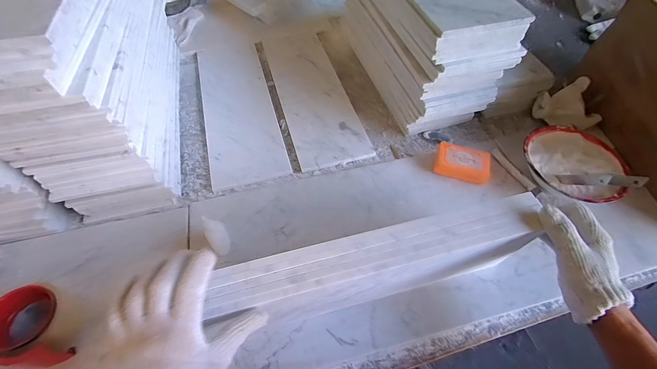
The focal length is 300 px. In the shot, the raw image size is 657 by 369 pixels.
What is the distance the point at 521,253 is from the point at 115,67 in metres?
0.656

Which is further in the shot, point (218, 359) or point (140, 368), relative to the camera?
point (218, 359)

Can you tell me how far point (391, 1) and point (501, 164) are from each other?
0.373m

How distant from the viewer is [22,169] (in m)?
0.416

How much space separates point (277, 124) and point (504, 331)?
1.795 ft

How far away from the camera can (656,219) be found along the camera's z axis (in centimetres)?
51.6

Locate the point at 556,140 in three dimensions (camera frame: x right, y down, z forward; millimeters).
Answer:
(421, -81, 548)

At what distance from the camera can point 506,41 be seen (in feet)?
1.528

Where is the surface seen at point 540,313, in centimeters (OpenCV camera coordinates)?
(31.5, 19.2, 44.2)

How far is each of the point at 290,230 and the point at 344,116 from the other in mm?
292

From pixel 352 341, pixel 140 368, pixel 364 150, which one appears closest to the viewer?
pixel 140 368

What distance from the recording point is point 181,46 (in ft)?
2.598

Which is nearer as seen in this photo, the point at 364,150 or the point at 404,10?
the point at 404,10

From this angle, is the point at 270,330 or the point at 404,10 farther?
the point at 404,10

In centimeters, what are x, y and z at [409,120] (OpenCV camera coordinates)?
(16.3, -13.0, 59.9)

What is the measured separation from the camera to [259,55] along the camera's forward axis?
78.4 cm

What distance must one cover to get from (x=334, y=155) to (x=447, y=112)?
9.21 inches

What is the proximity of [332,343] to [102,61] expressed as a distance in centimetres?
47.3

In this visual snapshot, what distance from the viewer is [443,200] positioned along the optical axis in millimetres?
537

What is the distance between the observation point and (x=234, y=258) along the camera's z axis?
47.4 centimetres

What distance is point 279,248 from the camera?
1.604ft

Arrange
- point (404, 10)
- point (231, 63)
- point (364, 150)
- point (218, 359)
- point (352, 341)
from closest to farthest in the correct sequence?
point (218, 359) → point (352, 341) → point (404, 10) → point (364, 150) → point (231, 63)

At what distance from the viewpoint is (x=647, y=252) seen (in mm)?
476
